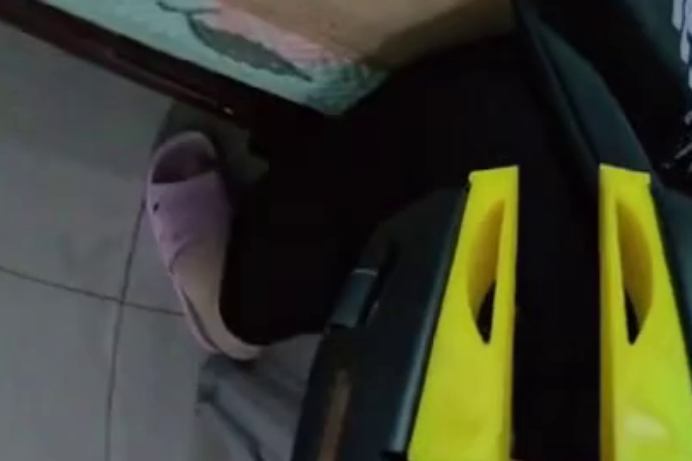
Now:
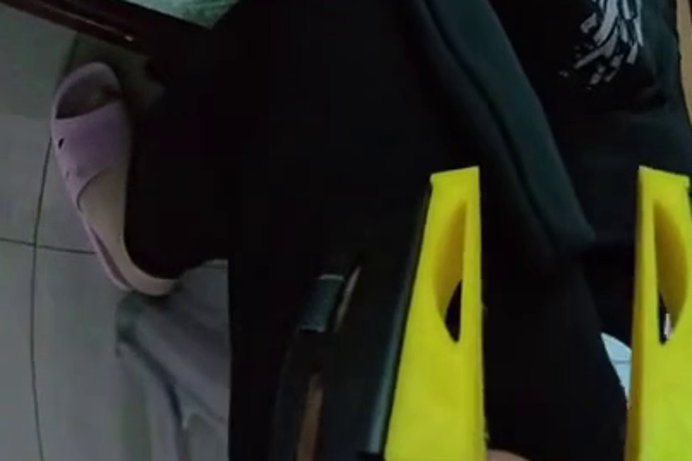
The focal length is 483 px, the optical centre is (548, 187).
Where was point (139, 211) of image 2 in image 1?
[236, 283]
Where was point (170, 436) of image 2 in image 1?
out of view
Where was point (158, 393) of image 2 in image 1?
[244, 454]
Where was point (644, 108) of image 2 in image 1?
out of view
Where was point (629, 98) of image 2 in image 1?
out of view
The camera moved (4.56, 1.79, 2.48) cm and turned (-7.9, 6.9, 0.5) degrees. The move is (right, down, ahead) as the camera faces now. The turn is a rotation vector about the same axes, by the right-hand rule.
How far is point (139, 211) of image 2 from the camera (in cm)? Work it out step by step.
In image 1: (236, 283)
Lens distortion: too large to triangulate
Depth ≈ 42.1 cm
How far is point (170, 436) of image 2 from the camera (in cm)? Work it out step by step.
In image 1: out of view, so can't triangulate
Depth ≈ 43.1 cm
